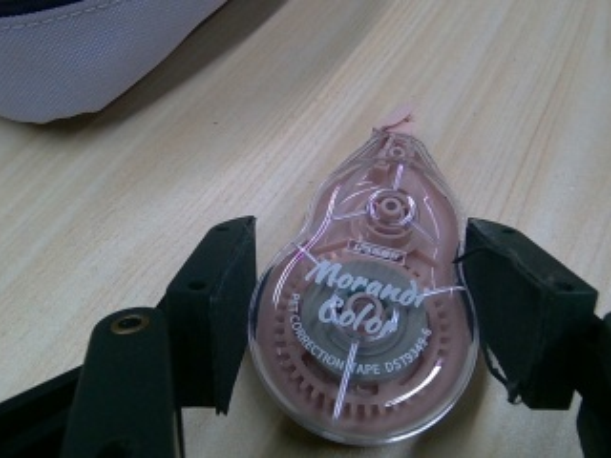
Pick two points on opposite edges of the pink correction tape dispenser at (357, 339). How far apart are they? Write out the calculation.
Physical size ≈ 6.2 cm
Endpoints: (303, 424), (450, 198)
Size in pixels = √((450 - 303)² + (424 - 198)²) = 270 px
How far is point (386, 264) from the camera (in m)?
0.090
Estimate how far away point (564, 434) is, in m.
0.096
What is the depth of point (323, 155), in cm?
13.6
